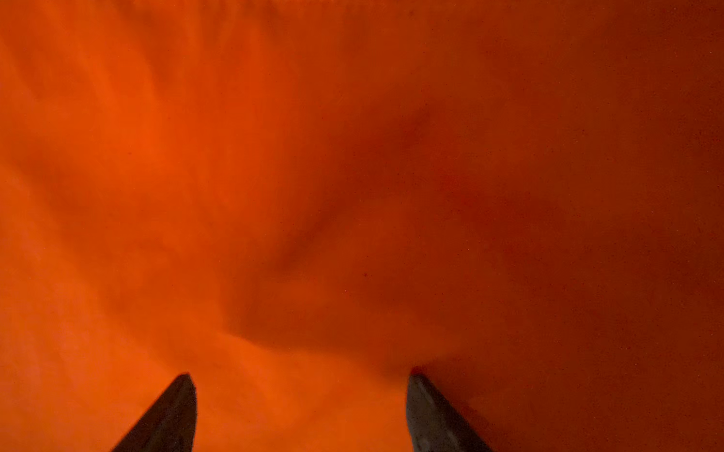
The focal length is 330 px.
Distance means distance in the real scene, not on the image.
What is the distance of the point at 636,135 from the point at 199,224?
11.2 cm

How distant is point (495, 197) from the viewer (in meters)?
0.089

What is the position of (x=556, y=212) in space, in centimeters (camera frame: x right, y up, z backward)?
(4.5, 0.3, -8.8)

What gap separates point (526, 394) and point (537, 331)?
0.017 meters

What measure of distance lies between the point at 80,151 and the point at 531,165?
5.20 inches

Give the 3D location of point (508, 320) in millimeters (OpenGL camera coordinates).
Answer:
(36, -23, -95)

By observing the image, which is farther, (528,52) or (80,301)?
(80,301)

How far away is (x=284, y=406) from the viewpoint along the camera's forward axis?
110 mm

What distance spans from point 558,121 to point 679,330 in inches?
2.04

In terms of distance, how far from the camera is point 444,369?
0.100 meters

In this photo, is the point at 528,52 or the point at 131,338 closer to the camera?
the point at 528,52

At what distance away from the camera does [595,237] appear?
0.289ft

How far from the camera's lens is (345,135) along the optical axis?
87mm

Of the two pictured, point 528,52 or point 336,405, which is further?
point 336,405

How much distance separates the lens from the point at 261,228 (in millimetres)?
94

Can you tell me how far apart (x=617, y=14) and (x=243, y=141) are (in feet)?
0.296

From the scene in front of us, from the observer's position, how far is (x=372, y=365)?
0.337 ft

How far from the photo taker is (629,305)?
91 mm

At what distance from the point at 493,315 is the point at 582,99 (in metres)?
0.053

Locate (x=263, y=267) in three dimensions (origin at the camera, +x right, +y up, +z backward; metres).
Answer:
(-0.031, -0.012, -0.098)

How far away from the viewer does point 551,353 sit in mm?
95
